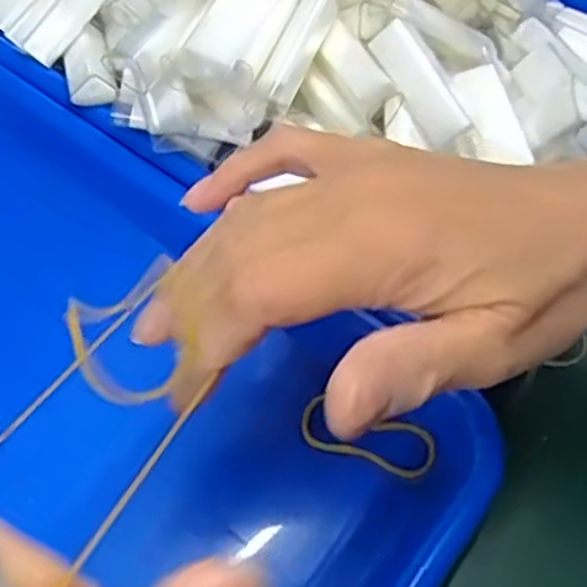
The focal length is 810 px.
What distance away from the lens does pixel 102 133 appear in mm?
368

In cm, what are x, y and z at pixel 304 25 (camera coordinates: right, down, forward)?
(0.5, -12.0, 35.1)

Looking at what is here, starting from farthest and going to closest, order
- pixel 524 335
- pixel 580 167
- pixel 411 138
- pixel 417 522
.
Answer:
pixel 411 138, pixel 417 522, pixel 580 167, pixel 524 335

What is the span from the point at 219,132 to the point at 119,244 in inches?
2.77

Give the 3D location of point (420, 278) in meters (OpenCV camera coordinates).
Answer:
(0.035, -0.004, 0.223)

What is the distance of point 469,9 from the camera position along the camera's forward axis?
1.263 ft

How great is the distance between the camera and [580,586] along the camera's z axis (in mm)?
366

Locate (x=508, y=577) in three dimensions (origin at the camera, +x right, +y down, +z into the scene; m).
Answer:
(0.095, 0.123, 0.377)

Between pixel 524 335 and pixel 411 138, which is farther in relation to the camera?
pixel 411 138

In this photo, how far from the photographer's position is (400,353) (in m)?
0.204

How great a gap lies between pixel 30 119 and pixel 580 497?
0.304 m

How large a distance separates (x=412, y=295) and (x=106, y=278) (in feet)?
0.628

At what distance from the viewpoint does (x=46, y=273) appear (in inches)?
14.93

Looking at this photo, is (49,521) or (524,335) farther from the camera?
(49,521)

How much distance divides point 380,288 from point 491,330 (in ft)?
0.104

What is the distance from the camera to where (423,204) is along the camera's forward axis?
237mm

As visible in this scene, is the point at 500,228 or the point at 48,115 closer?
the point at 500,228

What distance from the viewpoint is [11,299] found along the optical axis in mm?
378

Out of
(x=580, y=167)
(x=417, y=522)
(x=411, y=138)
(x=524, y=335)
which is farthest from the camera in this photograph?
(x=411, y=138)

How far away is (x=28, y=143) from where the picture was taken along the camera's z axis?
380 millimetres

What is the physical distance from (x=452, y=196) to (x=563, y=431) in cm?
17.8

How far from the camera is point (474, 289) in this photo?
0.730ft

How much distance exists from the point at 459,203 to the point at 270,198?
5.7 cm
